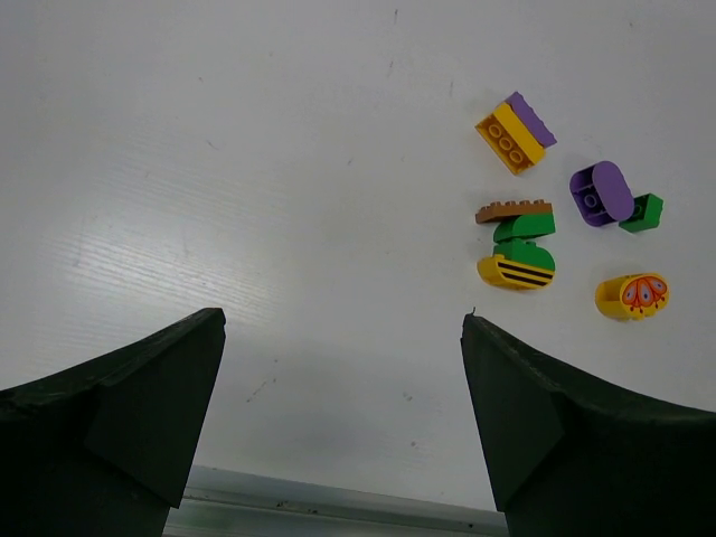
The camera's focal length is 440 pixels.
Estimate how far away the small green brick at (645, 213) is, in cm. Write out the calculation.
Physical span ~ 4.1 cm
Endpoints: (634, 232), (656, 196)
Span in pixels = sqrt((656 - 634)**2 + (232 - 196)**2) = 42 px
Depth = focal length * physical span / span in pixels = 440 * 4.1 / 42 = 43.0 cm
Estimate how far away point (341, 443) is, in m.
0.36
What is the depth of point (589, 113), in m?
0.47
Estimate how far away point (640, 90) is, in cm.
49.8
